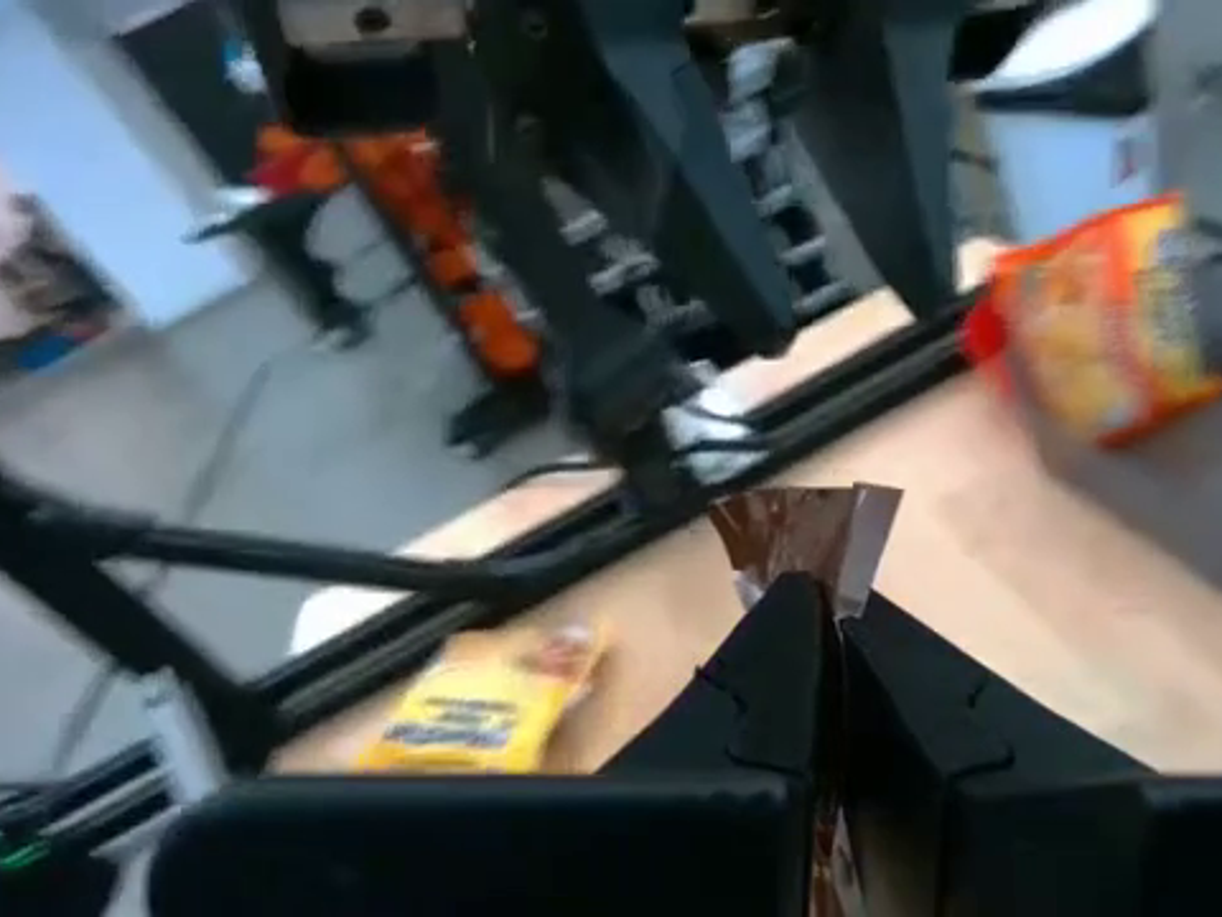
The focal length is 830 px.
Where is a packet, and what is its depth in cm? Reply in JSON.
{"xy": [1090, 289], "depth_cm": 47.3}
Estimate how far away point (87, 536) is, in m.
0.507
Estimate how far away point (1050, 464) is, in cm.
52.0
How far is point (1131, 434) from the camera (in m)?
0.515
